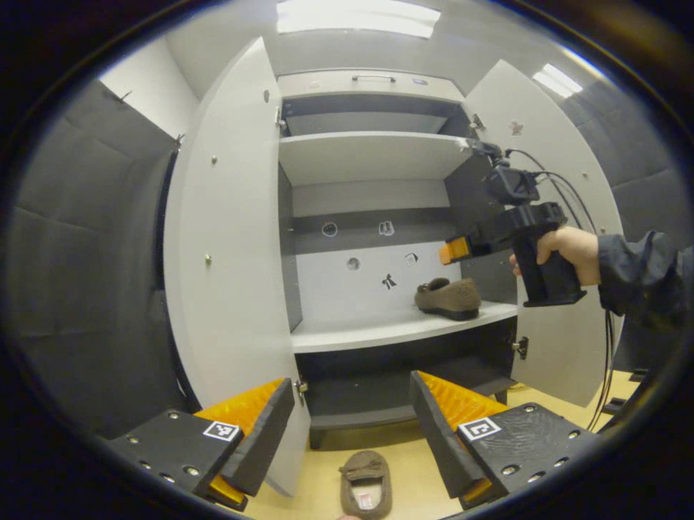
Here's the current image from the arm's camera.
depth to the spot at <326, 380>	54.7 cm
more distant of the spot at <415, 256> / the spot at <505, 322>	The spot at <415, 256>
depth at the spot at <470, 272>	61.1 cm
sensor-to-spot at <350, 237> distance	67.4 cm
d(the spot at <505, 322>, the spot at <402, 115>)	72.2 cm
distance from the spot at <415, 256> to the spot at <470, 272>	18.1 cm
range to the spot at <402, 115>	57.6 cm
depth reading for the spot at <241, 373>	18.2 cm
